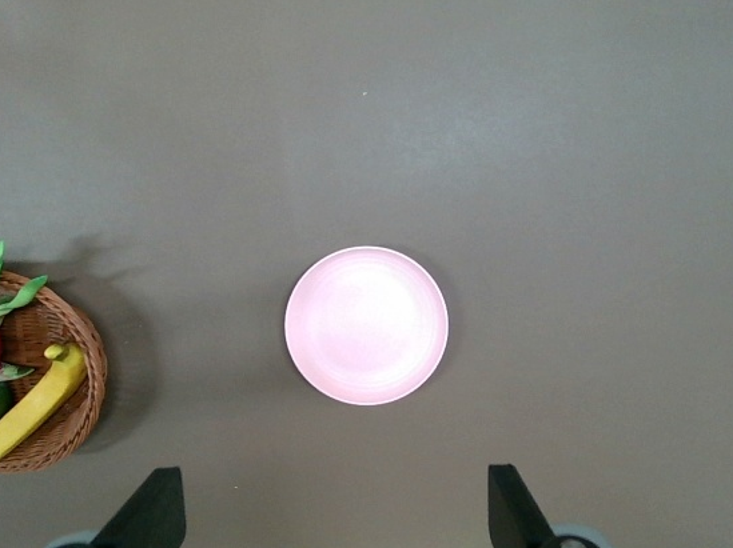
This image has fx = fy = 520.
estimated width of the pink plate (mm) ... 197
